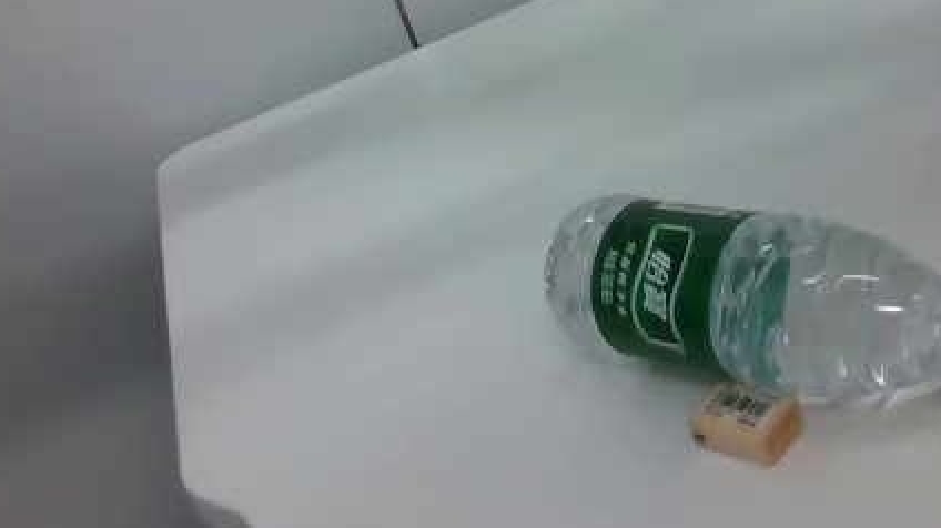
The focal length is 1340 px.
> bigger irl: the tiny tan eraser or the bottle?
The bottle.
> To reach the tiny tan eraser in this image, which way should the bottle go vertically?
Down.
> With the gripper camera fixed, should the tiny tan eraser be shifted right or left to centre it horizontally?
Left.
